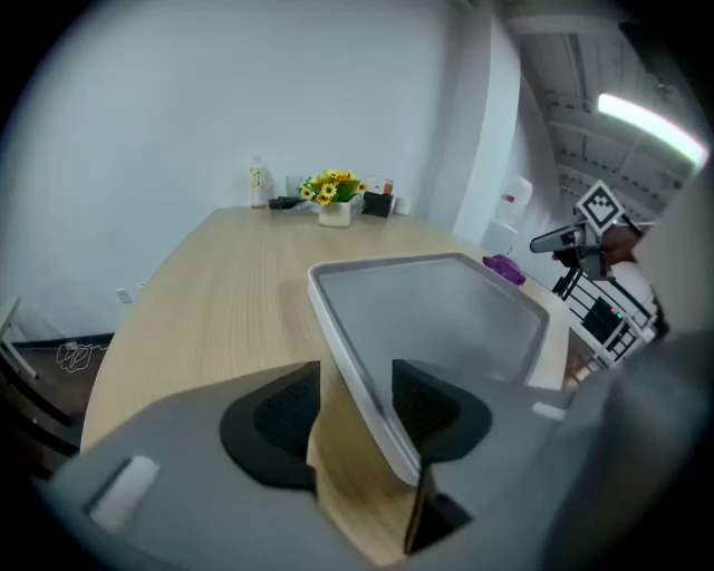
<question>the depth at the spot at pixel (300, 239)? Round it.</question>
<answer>The depth is 39 cm.</answer>
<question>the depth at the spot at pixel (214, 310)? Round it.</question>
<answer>The depth is 17 cm.</answer>
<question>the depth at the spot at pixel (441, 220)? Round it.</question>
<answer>The depth is 110 cm.</answer>
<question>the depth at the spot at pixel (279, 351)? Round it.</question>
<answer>The depth is 15 cm.</answer>
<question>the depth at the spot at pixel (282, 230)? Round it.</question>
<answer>The depth is 42 cm.</answer>
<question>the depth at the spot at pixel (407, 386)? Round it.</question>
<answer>The depth is 8 cm.</answer>
